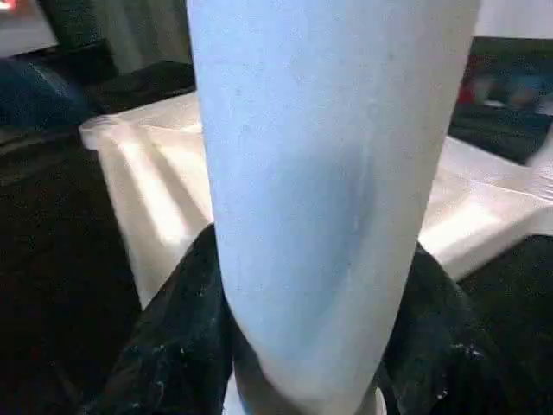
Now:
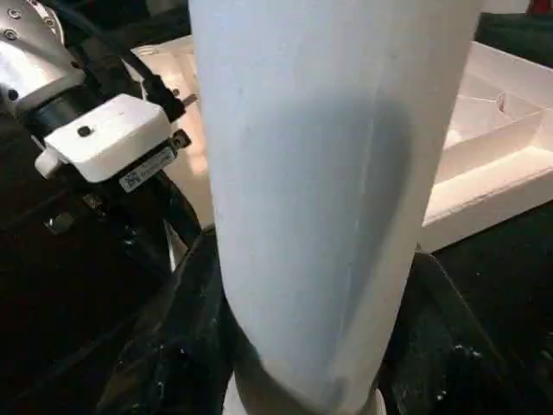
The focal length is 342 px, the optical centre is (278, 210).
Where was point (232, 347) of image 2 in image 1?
on the gripper
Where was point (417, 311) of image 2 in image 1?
on the gripper
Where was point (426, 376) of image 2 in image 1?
on the gripper
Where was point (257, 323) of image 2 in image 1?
moved
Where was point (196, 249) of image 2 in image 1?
on the gripper
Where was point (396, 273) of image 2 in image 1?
on the gripper
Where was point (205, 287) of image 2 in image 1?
on the gripper
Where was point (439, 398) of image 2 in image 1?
on the gripper
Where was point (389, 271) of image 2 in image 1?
on the gripper
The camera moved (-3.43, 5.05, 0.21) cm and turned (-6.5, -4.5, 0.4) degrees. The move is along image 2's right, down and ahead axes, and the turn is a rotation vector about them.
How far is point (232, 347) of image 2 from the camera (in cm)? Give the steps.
Same point in image 1: it moves with the camera, so can't triangulate
Depth by eye ~ 7.5 cm
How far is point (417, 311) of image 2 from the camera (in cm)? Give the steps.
Same point in image 1: it moves with the camera, so can't triangulate
Depth by eye ~ 6.9 cm
